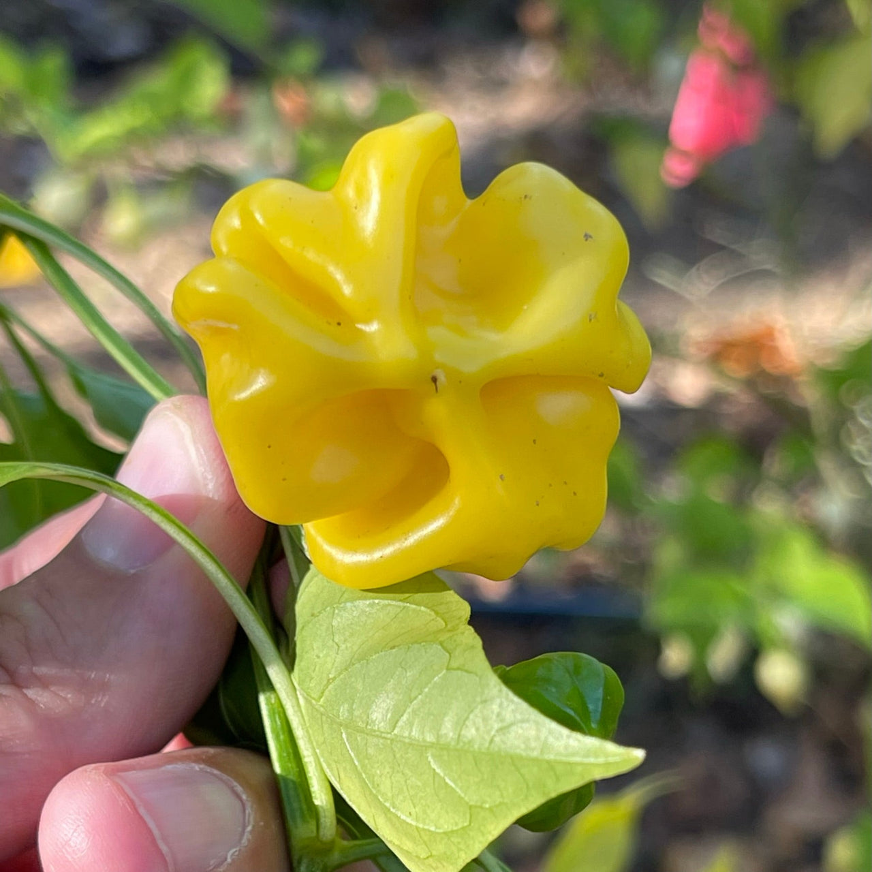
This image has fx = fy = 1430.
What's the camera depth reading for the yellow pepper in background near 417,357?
Approx. 5.2 in
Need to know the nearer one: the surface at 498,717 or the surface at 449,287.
The surface at 498,717
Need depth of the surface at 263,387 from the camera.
Approx. 5.2 in
